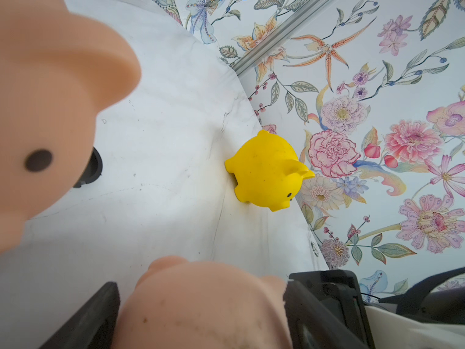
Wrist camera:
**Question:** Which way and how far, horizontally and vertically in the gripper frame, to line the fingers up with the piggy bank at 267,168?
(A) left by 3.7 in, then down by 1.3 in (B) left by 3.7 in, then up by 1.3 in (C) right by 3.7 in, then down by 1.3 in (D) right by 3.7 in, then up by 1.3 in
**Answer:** C

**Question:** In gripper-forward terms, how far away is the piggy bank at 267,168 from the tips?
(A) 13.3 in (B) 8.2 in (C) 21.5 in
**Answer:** B

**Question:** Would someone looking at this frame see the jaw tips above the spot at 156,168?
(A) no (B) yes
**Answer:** A

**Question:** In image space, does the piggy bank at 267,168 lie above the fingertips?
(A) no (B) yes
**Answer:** B

